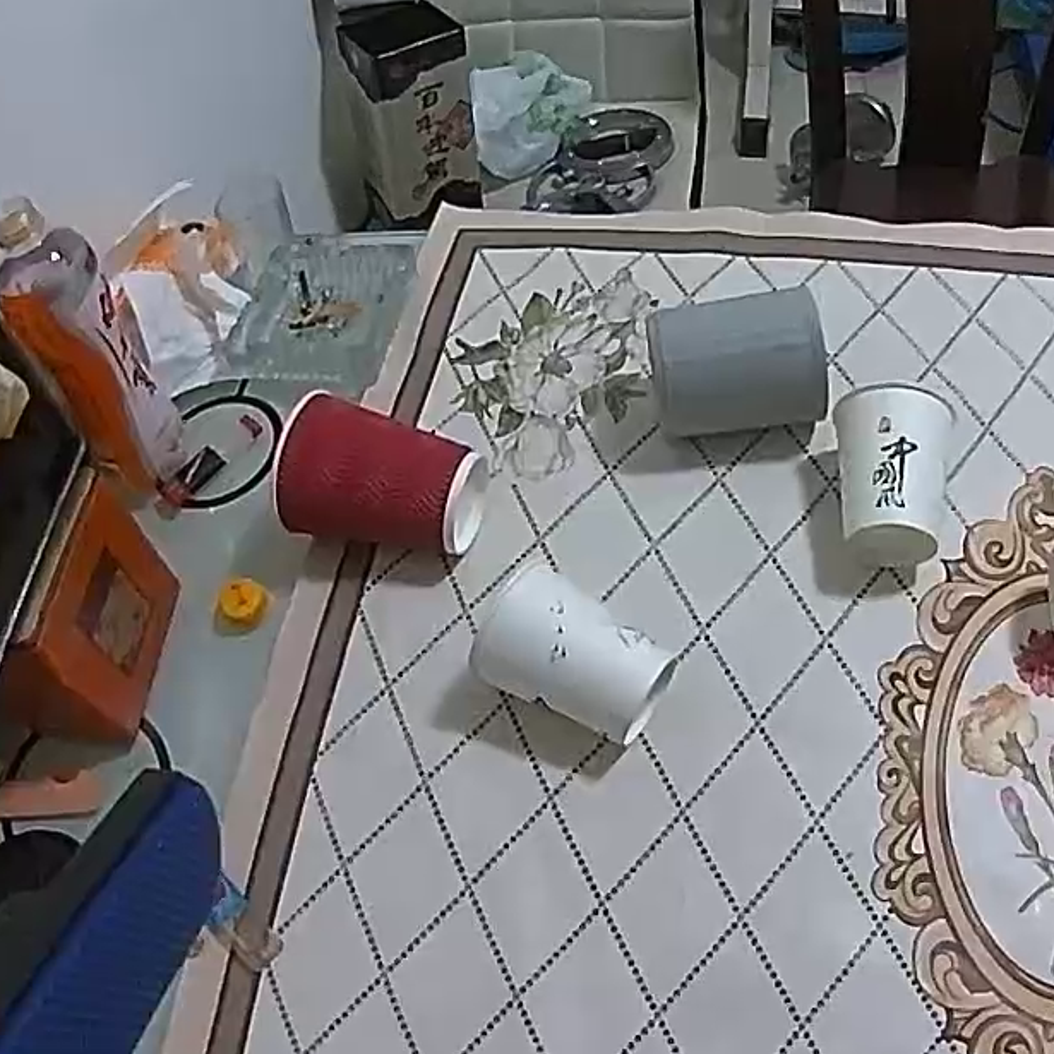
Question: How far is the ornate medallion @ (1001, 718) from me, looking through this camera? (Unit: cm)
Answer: 53.6 cm.

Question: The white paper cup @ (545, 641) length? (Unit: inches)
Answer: 3.9 in.

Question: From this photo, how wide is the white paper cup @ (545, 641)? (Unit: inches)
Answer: 2.3 in.

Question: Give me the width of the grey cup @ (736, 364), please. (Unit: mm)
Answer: 102 mm.

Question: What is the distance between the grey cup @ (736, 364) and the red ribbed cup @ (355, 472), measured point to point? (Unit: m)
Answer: 0.230 m.

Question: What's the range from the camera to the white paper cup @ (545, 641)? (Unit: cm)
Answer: 51.7 cm.

